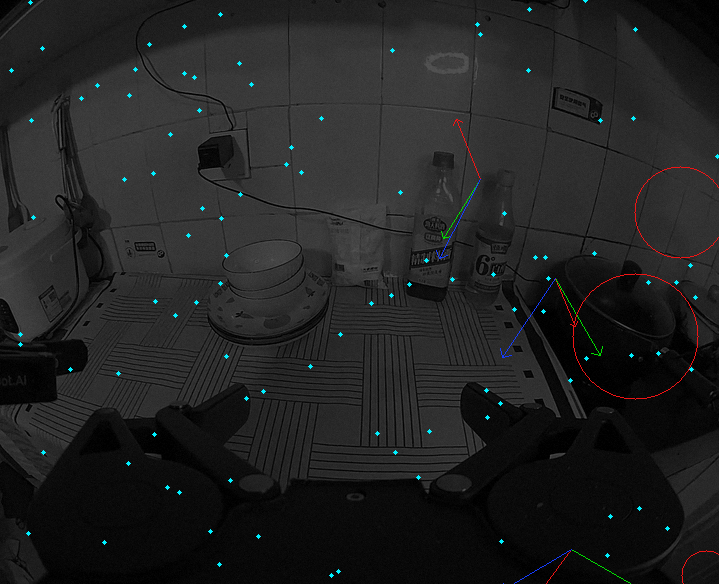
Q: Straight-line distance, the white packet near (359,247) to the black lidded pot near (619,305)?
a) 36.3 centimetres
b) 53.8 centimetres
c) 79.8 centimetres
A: b) 53.8 centimetres
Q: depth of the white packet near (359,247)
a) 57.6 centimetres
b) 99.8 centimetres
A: a) 57.6 centimetres
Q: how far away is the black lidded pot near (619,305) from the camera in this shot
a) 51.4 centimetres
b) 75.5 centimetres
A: a) 51.4 centimetres
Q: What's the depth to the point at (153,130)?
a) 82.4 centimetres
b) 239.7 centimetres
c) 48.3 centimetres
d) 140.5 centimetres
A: c) 48.3 centimetres
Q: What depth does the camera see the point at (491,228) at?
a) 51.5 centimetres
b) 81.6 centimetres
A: a) 51.5 centimetres
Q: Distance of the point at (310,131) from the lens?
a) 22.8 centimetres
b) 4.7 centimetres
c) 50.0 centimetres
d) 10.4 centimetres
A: c) 50.0 centimetres
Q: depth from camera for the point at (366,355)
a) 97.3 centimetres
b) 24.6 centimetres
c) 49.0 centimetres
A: c) 49.0 centimetres
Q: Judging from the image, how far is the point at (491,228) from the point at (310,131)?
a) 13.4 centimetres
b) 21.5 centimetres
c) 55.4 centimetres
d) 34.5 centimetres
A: d) 34.5 centimetres
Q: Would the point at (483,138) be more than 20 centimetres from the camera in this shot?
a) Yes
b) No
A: a) Yes
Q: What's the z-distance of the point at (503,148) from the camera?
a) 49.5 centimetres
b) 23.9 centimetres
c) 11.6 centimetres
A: a) 49.5 centimetres
